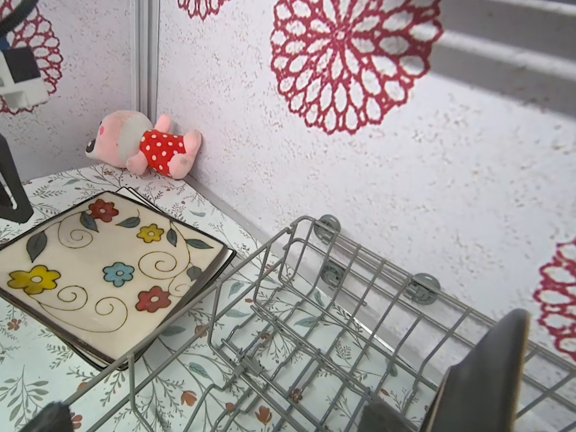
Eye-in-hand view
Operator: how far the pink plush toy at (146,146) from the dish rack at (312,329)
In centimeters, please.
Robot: 40 centimeters
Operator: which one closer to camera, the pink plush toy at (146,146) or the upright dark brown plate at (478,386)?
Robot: the upright dark brown plate
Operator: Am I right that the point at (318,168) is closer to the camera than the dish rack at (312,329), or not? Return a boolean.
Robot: false
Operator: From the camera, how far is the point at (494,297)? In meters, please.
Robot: 0.41 meters
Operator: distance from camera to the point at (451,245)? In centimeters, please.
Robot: 42 centimeters
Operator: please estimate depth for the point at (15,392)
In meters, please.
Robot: 0.26 meters
